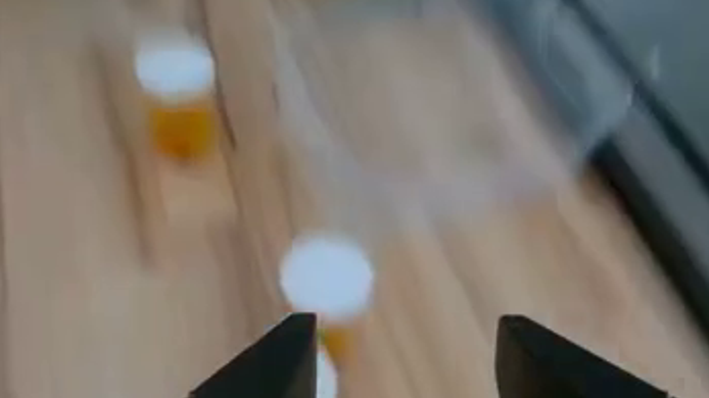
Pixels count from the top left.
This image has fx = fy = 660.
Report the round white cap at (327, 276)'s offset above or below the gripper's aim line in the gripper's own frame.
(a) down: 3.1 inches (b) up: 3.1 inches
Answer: a
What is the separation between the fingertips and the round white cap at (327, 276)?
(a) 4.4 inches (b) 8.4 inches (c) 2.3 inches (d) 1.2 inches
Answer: b
